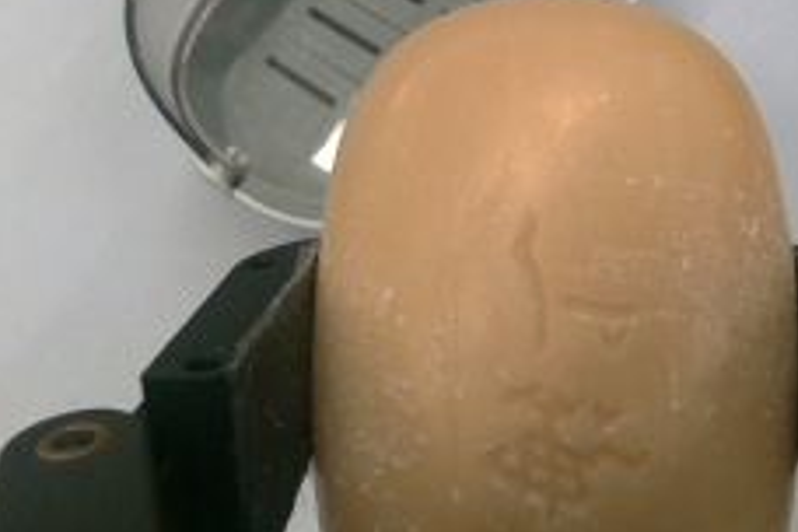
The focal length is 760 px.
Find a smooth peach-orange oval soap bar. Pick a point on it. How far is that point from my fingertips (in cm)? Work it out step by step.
Where the fingertips would meet: at (534, 282), depth ≈ 10.8 cm
Smooth peach-orange oval soap bar: at (558, 341), depth ≈ 7.6 cm
Forward = object depth − fingertip depth = 7.6 − 10.8 = -3.2 cm
Right of the fingertips ≈ 0.1 cm
Down from the fingertips ≈ 0.7 cm
Total distance = √(forward² + right² + down²) = √((-3.2)² + 0.1² + 0.7²) = 3.3 cm
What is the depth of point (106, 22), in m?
0.219
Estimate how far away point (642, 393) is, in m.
0.077
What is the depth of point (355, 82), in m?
0.182
